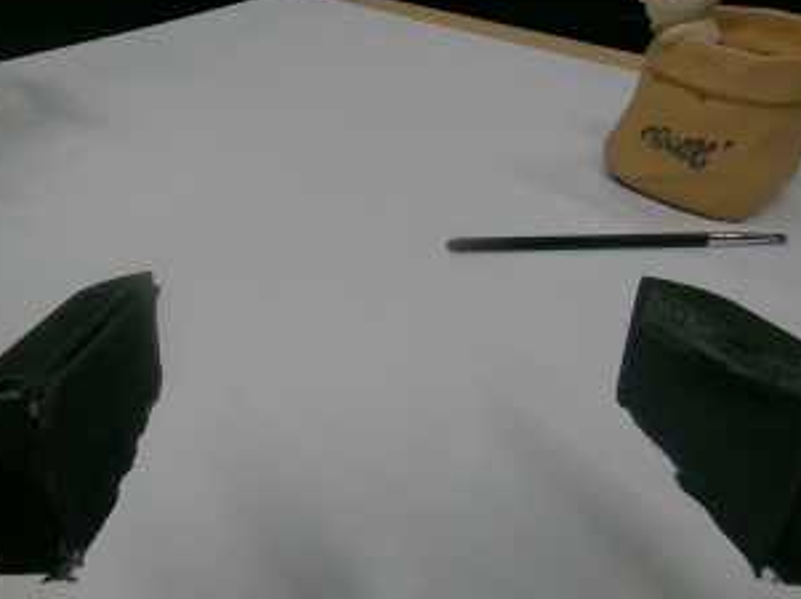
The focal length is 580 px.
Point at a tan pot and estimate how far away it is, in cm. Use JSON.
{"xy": [714, 131], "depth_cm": 25.1}
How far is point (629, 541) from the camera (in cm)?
15.9
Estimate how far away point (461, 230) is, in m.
0.280
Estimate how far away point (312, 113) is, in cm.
39.9
